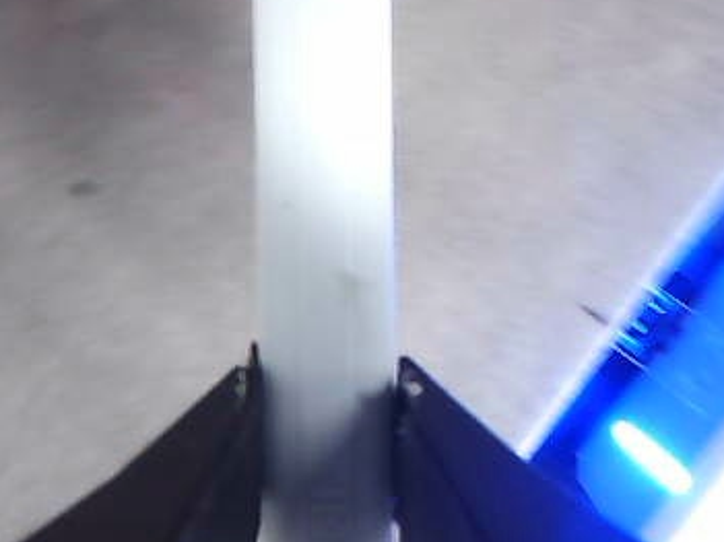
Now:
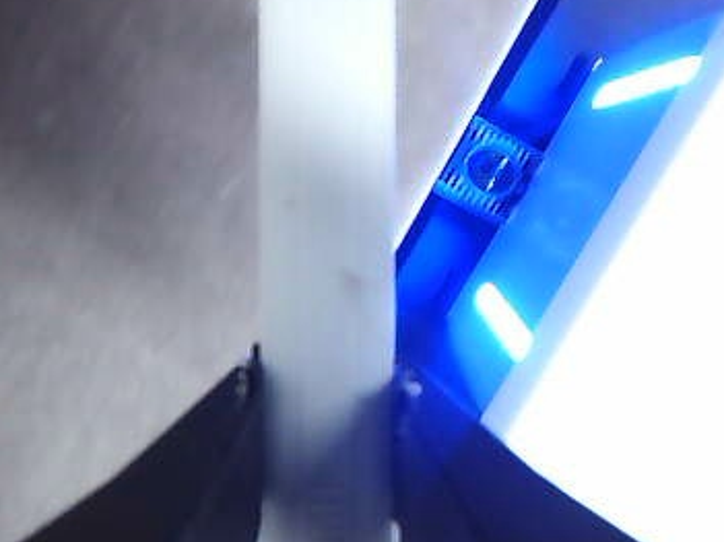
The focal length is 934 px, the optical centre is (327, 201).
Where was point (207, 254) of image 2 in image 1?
[511, 242]
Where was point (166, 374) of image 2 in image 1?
[462, 337]
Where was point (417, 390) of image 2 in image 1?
on the gripper
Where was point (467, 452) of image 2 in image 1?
on the gripper
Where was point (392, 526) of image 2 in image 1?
moved
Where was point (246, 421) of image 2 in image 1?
on the gripper
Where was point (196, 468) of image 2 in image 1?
on the gripper
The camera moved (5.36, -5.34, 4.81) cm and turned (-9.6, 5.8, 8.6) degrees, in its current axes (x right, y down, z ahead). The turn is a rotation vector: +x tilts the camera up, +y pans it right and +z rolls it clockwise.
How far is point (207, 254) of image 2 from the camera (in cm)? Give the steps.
In image 1: (511, 242)
Lens distortion: small
Without the rotation = (511, 242) rotated by (9.6, -5.8, -8.6) degrees = (408, 65)
Disparity in x = 408 - 207 = 201 px
Pixels from centre = 408 - 327 = 81 px
Depth = (focal length * move right - pixels from centre * move ahead) / disparity = (934 * 5.36 - 81 * 4.81) / 201 = (5006.24 - 389.61) / 201 = 4616.63 / 201 = 23.0 cm
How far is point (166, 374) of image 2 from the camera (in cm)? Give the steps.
In image 1: (462, 337)
Lens distortion: small
Without the rotation = (462, 337) rotated by (9.6, -5.8, -8.6) degrees = (373, 165)
Disparity in y = 165 - 374 = -209 px
Pixels from centre = 165 - 201 = -36 px
Depth = (focal length * move down - pixels from centre * move ahead) / disparity = (934 * (-5.34) - (-36) * 4.81) / (-209) = (-4987.56 - (-173.16)) / (-209) = -4814.4 / (-209) = 23.0 cm
